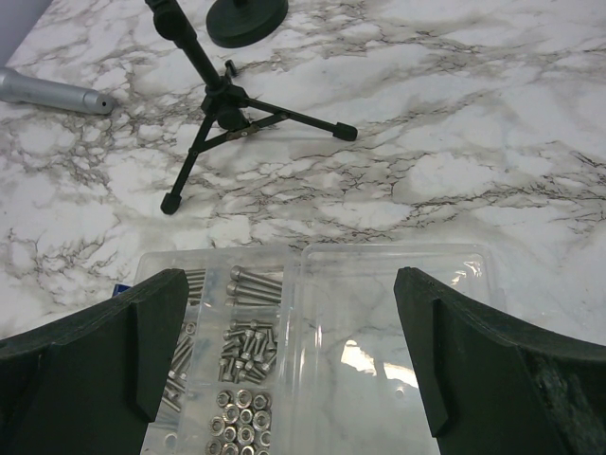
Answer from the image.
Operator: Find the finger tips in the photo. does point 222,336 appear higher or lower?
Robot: Lower.
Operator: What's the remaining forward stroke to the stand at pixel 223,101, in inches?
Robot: 9.0in.
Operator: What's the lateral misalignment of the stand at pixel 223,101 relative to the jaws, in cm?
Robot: Left by 6.7cm.
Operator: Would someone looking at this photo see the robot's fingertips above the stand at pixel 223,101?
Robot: No.
